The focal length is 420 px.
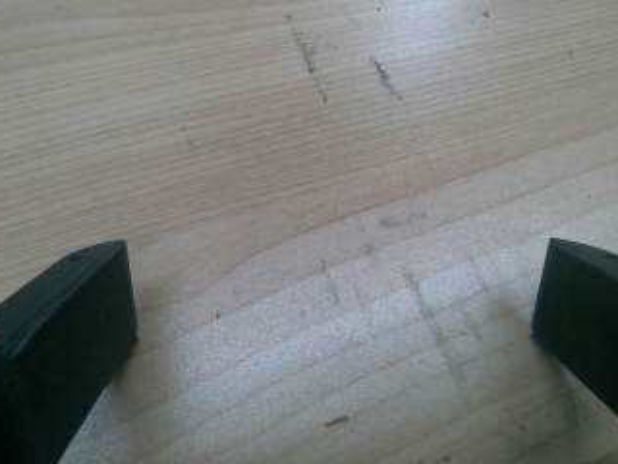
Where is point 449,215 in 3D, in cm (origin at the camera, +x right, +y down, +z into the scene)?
(3.7, -0.4, 11.2)

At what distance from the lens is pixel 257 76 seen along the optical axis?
0.433 feet

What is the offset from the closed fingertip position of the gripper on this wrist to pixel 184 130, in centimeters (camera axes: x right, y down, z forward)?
(-4.2, -3.6, 0.9)

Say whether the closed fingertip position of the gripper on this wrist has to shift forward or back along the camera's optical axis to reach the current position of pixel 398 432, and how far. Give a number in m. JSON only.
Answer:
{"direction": "back", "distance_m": 0.024}

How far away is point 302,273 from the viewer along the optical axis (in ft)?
0.339

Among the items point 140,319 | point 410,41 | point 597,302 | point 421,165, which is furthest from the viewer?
point 410,41

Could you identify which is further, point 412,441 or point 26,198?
point 26,198

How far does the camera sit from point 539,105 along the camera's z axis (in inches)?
5.13

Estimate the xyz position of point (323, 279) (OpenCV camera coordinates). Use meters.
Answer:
(0.003, 0.012, 0.103)

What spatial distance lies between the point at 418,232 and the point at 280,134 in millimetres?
48

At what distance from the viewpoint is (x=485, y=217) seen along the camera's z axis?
11.2 centimetres

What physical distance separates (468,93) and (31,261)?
0.133 m

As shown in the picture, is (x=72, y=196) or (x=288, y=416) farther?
(x=72, y=196)

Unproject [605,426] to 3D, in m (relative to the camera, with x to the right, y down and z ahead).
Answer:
(0.063, 0.041, 0.091)

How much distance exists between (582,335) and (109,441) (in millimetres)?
95

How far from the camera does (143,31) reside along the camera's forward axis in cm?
14.0

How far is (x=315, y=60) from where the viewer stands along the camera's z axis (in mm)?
136

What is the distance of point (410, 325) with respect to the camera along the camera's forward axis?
0.099m

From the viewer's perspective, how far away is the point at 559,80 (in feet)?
0.443

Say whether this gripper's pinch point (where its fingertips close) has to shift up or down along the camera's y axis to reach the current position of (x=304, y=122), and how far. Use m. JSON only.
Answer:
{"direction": "up", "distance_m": 0.039}

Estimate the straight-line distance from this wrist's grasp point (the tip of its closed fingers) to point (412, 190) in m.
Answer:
0.029

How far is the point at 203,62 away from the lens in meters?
0.134

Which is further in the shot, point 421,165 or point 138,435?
point 421,165

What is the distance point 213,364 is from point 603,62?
0.498ft

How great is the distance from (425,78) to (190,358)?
108mm

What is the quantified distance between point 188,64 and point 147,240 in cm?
6.3

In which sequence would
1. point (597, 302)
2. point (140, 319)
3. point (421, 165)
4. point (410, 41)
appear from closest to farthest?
point (597, 302) → point (140, 319) → point (421, 165) → point (410, 41)
